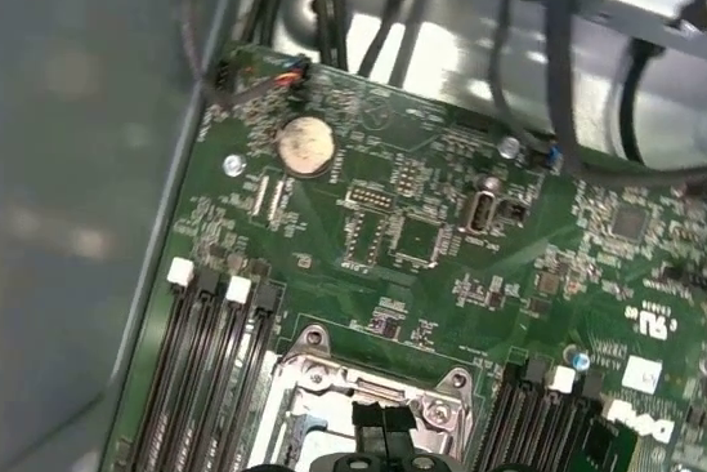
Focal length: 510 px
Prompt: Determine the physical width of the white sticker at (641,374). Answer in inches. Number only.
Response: 0.5

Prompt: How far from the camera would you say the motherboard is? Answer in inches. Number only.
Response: 7.5

